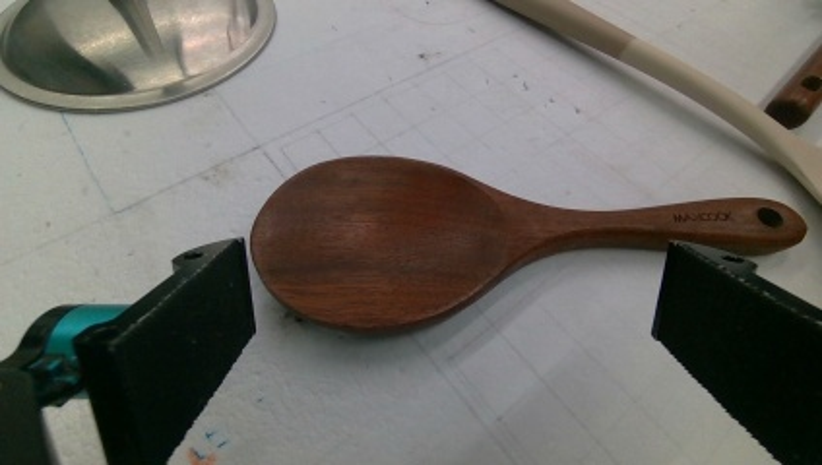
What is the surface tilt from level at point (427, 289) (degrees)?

8 degrees

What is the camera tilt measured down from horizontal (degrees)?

56 degrees

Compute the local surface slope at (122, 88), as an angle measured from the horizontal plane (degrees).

4 degrees

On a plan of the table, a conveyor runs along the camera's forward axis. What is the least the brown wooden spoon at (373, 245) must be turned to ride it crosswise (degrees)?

3 degrees

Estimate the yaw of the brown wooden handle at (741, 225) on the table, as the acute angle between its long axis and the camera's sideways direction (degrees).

2 degrees

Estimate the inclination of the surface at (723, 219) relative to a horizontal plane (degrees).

0 degrees

